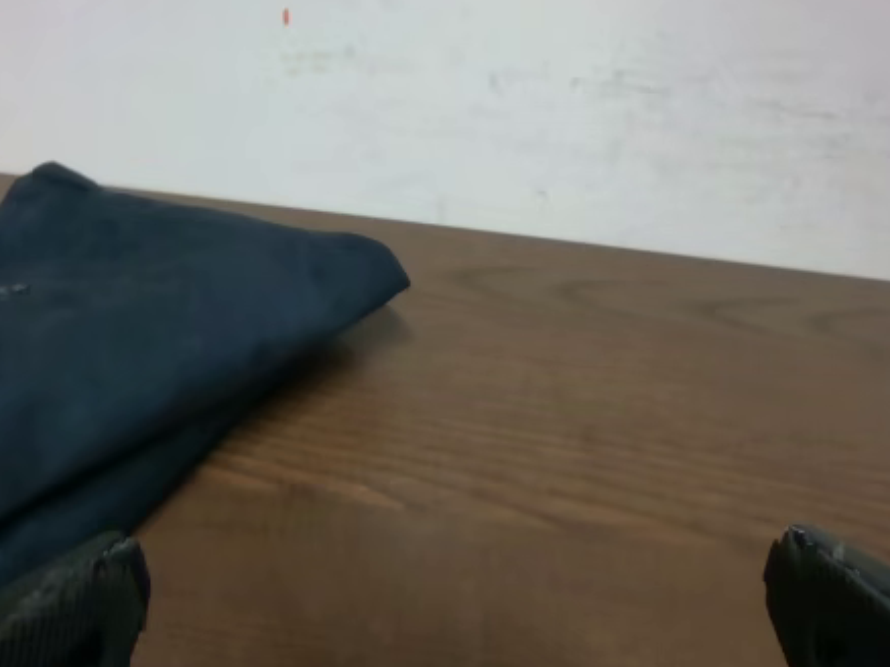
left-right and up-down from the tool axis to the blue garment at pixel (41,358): left by 16.7 centimetres and down by 5.4 centimetres
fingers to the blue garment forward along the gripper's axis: 15.9 centimetres
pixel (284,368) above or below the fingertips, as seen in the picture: above
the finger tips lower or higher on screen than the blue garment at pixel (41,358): lower
